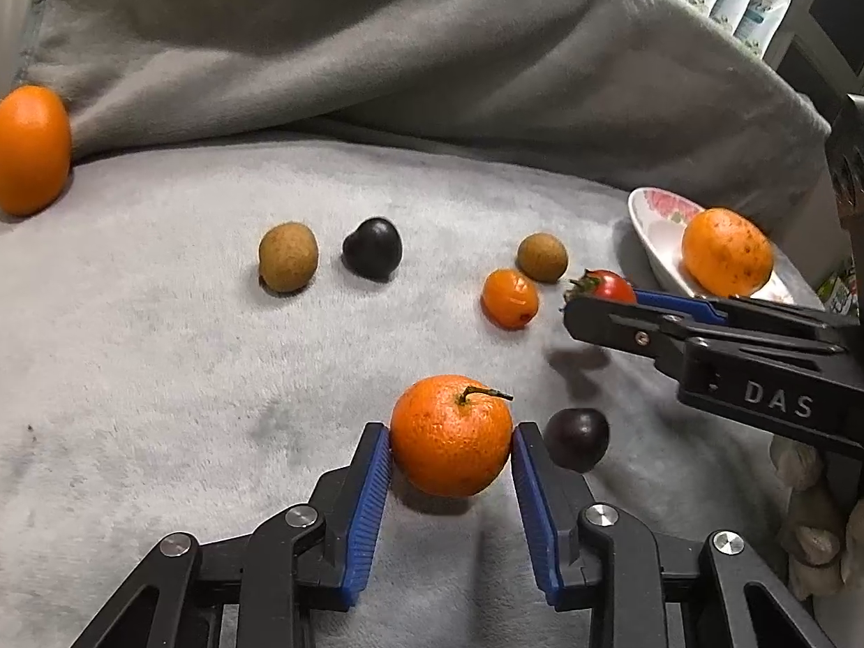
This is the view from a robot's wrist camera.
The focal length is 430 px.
Does the small orange fruit located at (725, 252) miss out on being the less distant of it and the larger orange located at (450, 426) from the lens? -> Yes
After rotating the image 360 degrees, is the small orange fruit located at (725, 252) on the left or right of the larger orange located at (450, 426)? -> Right
If pixel rows were numbered from the bottom of the photo upward, which of the cherry tomato located at (601, 284) or the larger orange located at (450, 426) would sit on a higher-numbered row? -> The cherry tomato
To carry the larger orange located at (450, 426) over to the small orange fruit located at (725, 252), should the arm head toward the left side of the frame? -> No
If this picture were rotated 90 degrees clockwise, which of the larger orange located at (450, 426) or the small orange fruit located at (725, 252) would be further left? -> The larger orange
